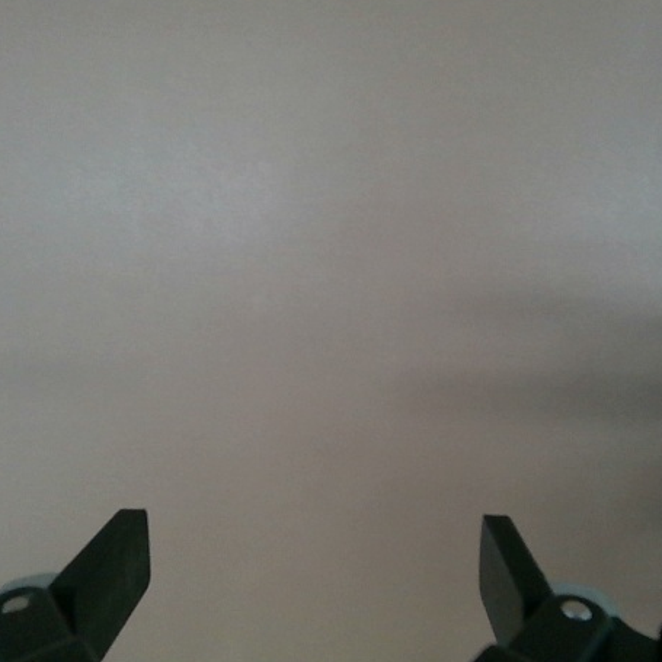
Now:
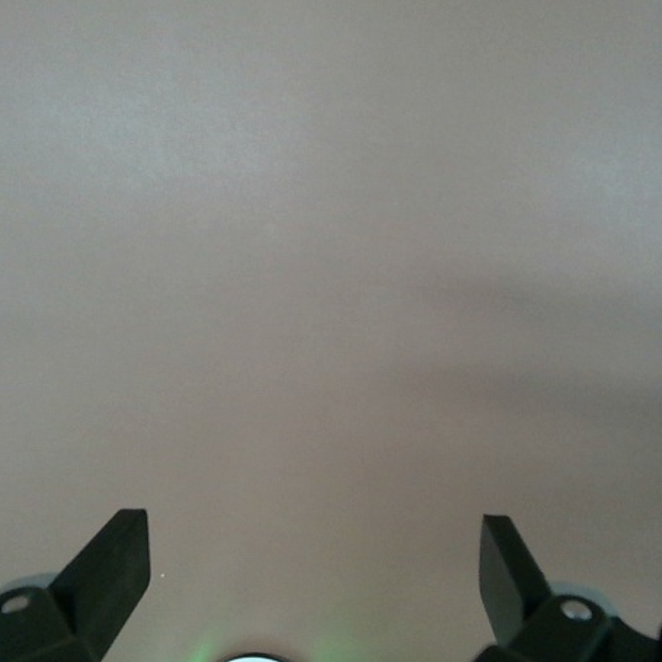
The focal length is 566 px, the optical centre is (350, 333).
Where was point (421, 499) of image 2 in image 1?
[437, 575]
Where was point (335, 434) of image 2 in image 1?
[339, 510]
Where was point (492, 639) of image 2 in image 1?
on the gripper
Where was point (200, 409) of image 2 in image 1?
[195, 491]
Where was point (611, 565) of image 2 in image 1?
hidden
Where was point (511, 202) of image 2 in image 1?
[508, 255]
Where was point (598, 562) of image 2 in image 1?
hidden
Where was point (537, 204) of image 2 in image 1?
[536, 254]
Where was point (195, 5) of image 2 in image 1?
[166, 80]
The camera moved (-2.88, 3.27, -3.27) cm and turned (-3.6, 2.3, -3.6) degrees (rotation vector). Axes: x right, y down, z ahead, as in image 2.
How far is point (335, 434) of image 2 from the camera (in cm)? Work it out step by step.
In image 1: (339, 510)
Lens distortion: small
With the camera's turn undone = (339, 510) rotated by (3.6, -2.3, 3.6) degrees = (307, 470)
Shift in y = 470 - 434 = 36 px
Pixels from centre = 470 - 333 = 137 px
Depth = (focal length * move down - pixels from centre * move ahead) / shift = (566 * 3.27 - 137 * (-3.27)) / 36 = (1850.82 - (-447.99)) / 36 = 2298.81 / 36 = 63.9 cm
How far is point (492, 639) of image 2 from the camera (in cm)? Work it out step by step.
In image 1: it moves with the camera, so can't triangulate
Estimated depth: about 69.1 cm
